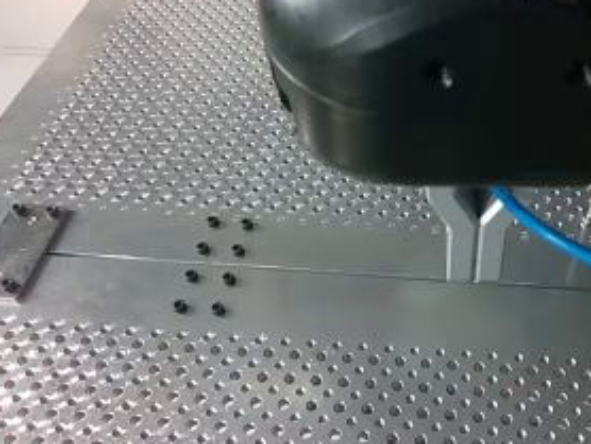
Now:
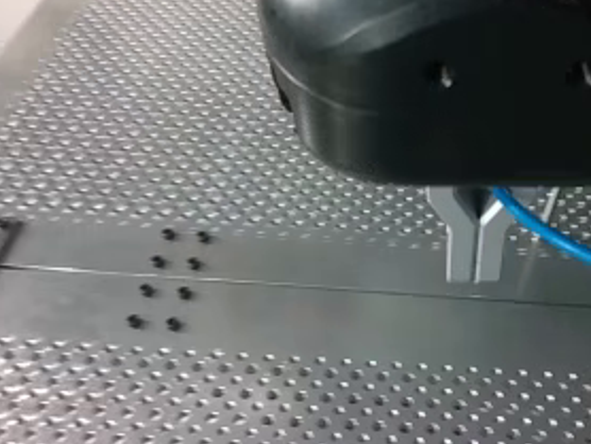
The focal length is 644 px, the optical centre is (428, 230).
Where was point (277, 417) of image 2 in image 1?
[321, 402]
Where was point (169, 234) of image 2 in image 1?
[213, 222]
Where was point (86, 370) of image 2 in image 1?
[133, 354]
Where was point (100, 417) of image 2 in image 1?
[147, 400]
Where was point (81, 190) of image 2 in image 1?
[128, 179]
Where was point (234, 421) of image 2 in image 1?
[279, 406]
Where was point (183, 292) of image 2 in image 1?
[228, 278]
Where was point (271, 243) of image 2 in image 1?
[313, 230]
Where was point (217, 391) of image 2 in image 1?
[262, 376]
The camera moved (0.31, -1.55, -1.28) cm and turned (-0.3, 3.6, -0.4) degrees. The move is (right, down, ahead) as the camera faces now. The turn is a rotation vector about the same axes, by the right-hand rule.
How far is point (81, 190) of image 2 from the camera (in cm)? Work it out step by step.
Same point in image 1: (128, 179)
Lens distortion: small
Corrected for the turn = (128, 179) rotated by (0.3, -3.6, 0.4) degrees = (77, 172)
Parallax in y = 172 - 190 = -18 px
Pixels from centre = 172 - 230 = -58 px
Depth = (focal length * move down - pixels from centre * move ahead) / parallax = (644 * (-1.55) - (-58) * (-1.28)) / (-18) = (-998.2 - 74.24) / (-18) = -1072.44 / (-18) = 59.6 cm
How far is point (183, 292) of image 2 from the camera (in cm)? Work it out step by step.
Same point in image 1: (228, 278)
Lens distortion: small
Corrected for the turn = (228, 278) rotated by (0.3, -3.6, 0.4) degrees = (182, 274)
Parallax in y = 274 - 292 = -18 px
Pixels from centre = 274 - 230 = 44 px
Depth = (focal length * move down - pixels from centre * move ahead) / parallax = (644 * (-1.55) - 44 * (-1.28)) / (-18) = (-998.2 - (-56.32)) / (-18) = -941.88 / (-18) = 52.3 cm
